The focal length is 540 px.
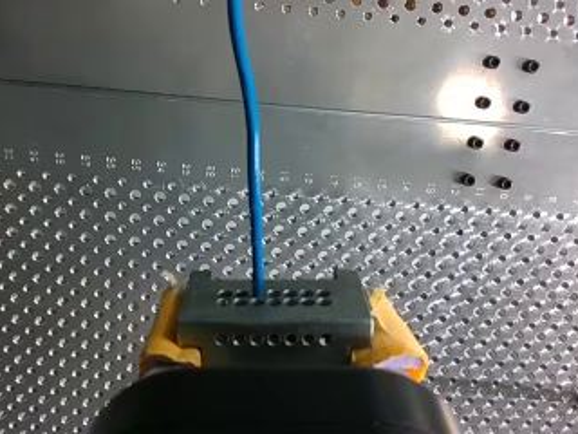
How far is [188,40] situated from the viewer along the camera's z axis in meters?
0.408

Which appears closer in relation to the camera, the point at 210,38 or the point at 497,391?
the point at 210,38

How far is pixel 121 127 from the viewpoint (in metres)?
0.424

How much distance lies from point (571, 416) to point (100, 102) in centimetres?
50.5

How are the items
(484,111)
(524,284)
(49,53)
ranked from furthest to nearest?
(524,284) > (484,111) > (49,53)

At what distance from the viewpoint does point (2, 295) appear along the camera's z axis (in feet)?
1.500

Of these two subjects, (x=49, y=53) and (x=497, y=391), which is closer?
(x=49, y=53)

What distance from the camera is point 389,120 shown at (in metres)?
0.432

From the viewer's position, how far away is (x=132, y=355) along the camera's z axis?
1.570ft

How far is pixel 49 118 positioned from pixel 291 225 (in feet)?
0.685

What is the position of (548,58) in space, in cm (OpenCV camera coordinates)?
(19.5, -11.9, 42.5)

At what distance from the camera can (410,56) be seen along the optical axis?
16.52 inches

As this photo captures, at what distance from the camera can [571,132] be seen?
1.453 feet

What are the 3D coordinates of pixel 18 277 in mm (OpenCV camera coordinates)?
(-230, 52, 454)

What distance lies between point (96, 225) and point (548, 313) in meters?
0.397

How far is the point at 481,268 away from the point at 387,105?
0.163 m

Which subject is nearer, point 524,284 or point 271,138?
point 271,138

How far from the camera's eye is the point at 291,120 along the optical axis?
1.405 ft

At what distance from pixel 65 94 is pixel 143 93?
0.194 ft

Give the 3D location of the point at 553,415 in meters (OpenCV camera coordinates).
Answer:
(0.247, 0.185, 0.518)

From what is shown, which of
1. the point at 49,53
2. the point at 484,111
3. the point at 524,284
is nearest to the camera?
the point at 49,53

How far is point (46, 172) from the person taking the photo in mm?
430

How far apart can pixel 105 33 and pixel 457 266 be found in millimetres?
339
